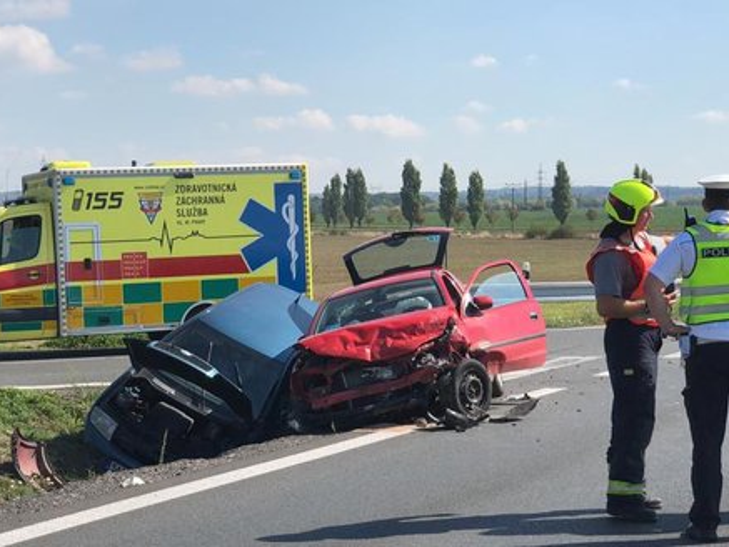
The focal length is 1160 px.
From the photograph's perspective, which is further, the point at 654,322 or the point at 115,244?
the point at 115,244

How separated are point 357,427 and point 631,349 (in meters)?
3.91

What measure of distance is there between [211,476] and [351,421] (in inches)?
79.1

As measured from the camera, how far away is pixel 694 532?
6.00 meters

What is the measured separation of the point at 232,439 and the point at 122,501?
282 centimetres

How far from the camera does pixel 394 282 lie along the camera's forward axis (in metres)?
10.7

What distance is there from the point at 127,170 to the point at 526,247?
6018cm

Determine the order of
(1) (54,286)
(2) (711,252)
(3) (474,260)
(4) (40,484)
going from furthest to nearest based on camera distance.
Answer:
(3) (474,260) → (1) (54,286) → (4) (40,484) → (2) (711,252)

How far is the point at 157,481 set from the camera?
7.93 meters

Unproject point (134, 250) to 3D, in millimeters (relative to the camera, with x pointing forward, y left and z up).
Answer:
(17233, 3445, 337)

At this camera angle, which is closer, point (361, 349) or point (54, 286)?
point (361, 349)

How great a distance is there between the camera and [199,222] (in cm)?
1750

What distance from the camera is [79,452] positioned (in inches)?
428

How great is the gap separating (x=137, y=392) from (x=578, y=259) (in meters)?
50.1

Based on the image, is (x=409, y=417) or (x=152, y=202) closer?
(x=409, y=417)

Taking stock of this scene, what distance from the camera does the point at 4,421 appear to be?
11.4 metres

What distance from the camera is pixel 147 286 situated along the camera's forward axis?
56.7 feet

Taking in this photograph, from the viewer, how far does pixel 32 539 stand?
6.32m

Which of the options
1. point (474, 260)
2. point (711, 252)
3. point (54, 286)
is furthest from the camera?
point (474, 260)

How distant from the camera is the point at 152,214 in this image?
1739 centimetres

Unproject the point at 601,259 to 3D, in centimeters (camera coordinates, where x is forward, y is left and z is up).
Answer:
(638, -130, 8)

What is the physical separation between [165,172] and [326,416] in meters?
8.69

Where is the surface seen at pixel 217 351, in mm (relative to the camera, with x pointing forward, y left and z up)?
(10421, 1327, -701)
